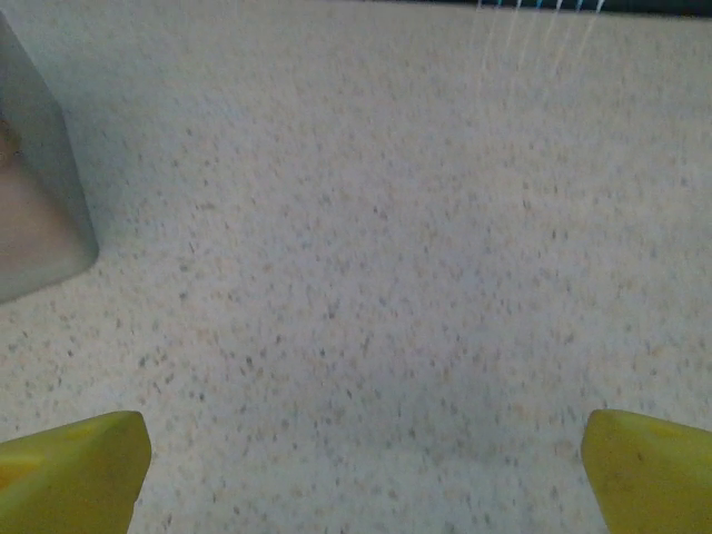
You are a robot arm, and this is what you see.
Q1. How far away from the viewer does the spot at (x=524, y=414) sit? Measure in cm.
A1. 18.2 cm.

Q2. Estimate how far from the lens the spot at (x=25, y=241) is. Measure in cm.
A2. 19.4 cm.

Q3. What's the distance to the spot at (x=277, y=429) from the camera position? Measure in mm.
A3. 178 mm.

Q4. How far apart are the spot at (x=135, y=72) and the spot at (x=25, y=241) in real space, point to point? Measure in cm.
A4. 20.3 cm.

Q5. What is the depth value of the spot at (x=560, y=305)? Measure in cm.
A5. 21.4 cm.

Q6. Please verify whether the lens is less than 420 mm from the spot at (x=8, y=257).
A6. Yes.

